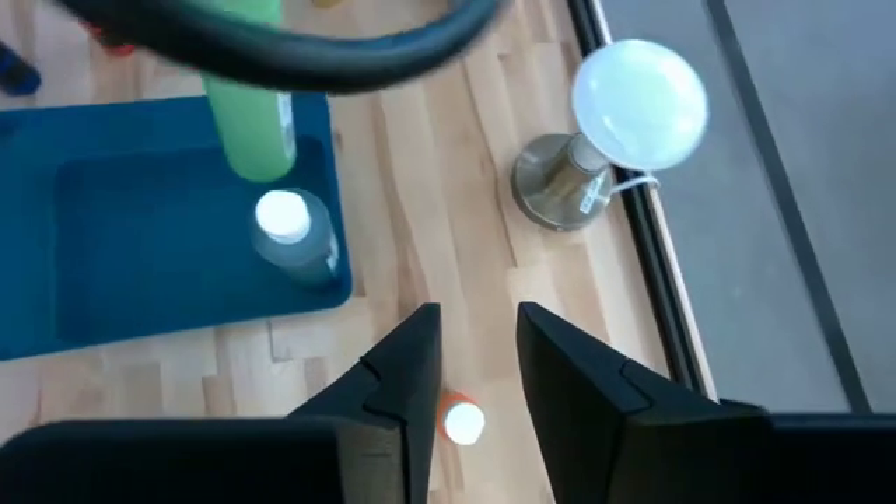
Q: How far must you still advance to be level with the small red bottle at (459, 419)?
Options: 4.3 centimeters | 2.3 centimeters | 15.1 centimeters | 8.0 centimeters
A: 15.1 centimeters
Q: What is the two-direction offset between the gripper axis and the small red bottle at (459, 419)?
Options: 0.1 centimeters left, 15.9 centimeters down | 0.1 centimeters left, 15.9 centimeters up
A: 0.1 centimeters left, 15.9 centimeters down
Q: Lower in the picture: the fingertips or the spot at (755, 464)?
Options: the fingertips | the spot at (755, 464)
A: the spot at (755, 464)
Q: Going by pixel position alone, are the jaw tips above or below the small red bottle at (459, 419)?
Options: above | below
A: above
